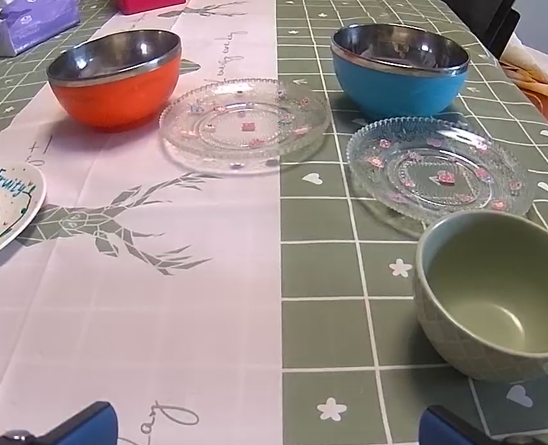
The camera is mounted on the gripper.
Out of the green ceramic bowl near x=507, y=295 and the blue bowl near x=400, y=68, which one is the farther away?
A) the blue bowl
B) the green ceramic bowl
A)
